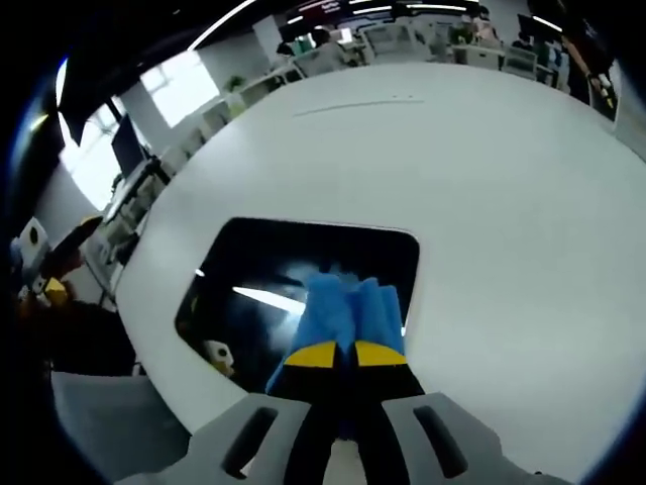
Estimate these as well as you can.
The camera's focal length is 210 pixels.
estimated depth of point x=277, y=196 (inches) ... 9.8
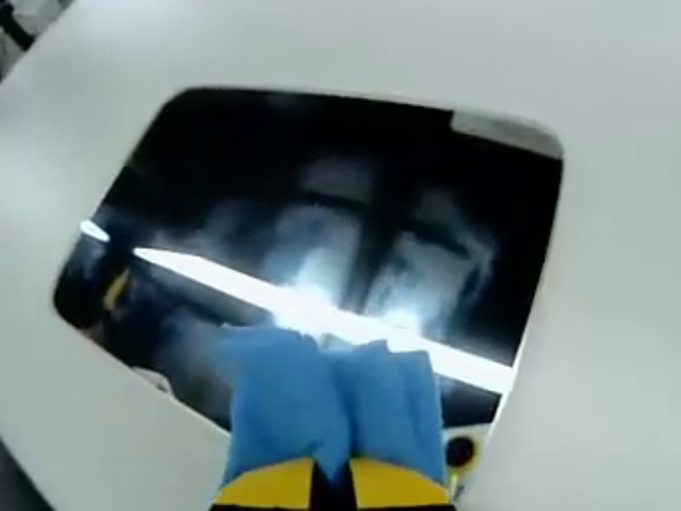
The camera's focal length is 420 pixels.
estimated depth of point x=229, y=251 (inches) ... 6.8
